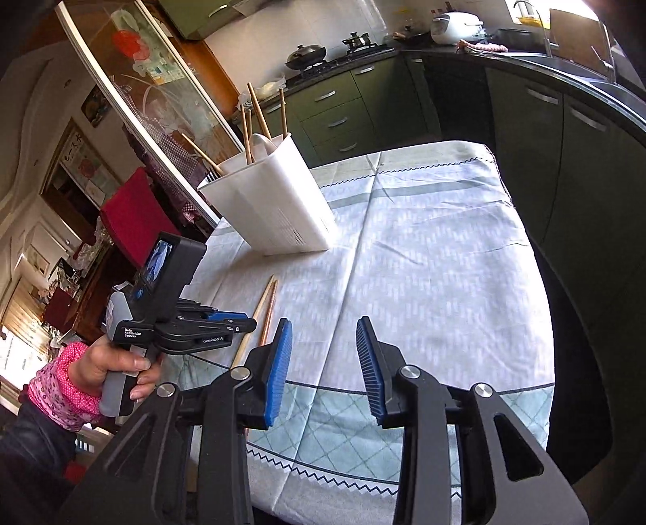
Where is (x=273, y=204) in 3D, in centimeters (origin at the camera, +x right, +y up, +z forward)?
(-5.6, 7.4, 28.7)

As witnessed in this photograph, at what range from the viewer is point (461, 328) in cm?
20.1

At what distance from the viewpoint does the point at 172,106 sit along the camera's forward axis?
88.9 centimetres

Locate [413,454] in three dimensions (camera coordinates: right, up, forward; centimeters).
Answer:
(2.2, -4.6, 4.5)

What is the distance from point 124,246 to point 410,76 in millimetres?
1918

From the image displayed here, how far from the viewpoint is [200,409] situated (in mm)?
61

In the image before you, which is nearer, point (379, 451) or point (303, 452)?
point (379, 451)

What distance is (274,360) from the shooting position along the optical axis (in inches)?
3.45

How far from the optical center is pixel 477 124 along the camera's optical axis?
851 mm

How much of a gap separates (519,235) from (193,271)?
0.346 meters

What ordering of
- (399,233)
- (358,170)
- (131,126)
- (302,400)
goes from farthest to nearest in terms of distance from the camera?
(131,126)
(358,170)
(399,233)
(302,400)

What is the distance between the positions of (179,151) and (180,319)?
1037mm

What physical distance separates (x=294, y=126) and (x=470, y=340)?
5.682 ft

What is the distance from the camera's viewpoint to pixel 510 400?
13.9cm

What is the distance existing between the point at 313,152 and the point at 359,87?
0.597 m

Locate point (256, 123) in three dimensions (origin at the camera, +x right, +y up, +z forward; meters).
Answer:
(-0.445, 0.988, 1.478)

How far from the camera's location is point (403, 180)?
1.194 ft

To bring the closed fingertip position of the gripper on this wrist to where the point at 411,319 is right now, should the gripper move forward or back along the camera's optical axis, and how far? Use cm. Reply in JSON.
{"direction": "forward", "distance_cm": 10.2}

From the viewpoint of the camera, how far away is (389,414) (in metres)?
0.063

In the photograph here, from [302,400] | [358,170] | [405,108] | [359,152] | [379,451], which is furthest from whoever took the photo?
[359,152]

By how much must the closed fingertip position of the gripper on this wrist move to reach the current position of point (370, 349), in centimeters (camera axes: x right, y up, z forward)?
(1.8, 0.4, -3.6)

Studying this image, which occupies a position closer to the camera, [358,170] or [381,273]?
[381,273]

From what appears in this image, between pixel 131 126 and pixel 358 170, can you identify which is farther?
pixel 131 126

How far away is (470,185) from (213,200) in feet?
1.182

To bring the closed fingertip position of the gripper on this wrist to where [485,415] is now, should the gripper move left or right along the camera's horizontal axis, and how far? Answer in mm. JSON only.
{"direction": "right", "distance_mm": 48}

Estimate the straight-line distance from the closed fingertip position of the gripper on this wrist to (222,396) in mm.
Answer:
72

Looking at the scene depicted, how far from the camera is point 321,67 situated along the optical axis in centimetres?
139.3
